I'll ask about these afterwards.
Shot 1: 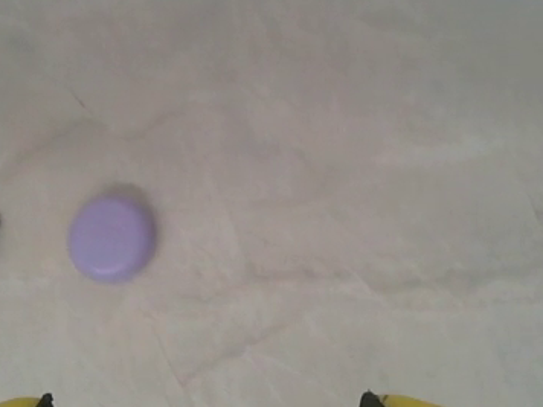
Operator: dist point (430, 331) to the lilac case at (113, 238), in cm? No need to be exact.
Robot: 17cm
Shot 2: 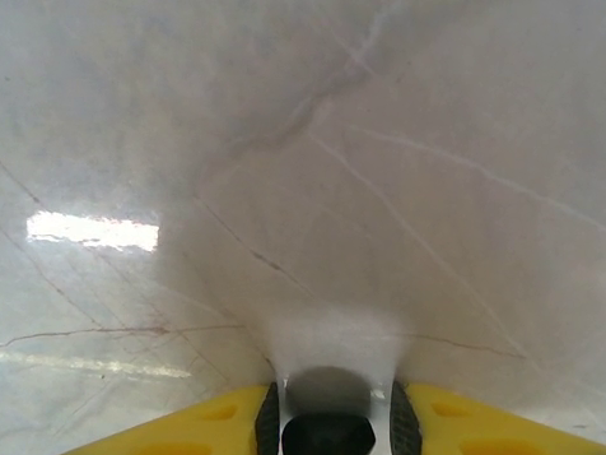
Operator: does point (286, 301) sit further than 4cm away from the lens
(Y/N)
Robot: Y
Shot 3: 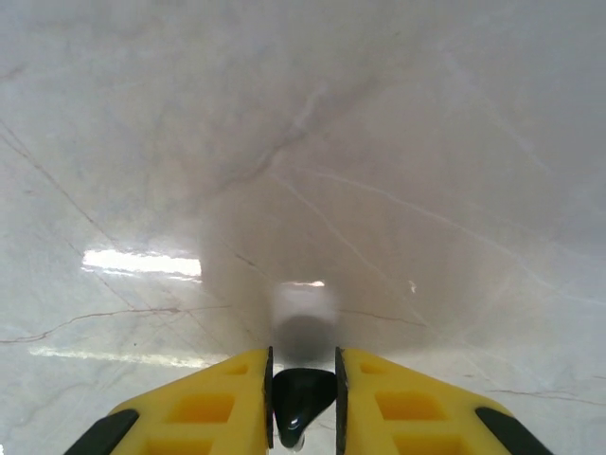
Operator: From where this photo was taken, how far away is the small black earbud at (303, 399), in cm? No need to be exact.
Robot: 9cm
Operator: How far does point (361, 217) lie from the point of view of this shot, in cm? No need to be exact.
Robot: 8cm
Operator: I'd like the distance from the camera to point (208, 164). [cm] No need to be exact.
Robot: 7cm
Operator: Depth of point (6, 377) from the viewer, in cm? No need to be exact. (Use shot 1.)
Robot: 33cm
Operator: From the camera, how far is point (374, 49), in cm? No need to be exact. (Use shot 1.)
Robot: 36cm
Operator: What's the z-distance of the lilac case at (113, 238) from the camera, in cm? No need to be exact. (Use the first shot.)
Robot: 33cm
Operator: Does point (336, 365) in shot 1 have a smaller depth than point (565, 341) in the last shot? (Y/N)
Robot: N
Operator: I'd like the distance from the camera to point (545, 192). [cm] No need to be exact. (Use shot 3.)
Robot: 8cm
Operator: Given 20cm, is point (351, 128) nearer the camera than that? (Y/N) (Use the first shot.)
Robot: N
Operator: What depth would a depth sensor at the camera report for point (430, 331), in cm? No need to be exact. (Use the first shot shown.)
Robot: 31cm
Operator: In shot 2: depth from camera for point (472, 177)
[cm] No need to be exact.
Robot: 7cm
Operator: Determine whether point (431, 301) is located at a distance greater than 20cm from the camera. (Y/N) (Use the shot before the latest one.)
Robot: N
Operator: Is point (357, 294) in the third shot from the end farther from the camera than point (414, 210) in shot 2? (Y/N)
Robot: Y
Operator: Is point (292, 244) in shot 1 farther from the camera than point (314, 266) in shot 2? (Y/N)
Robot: Y
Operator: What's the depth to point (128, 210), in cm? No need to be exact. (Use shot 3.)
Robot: 8cm
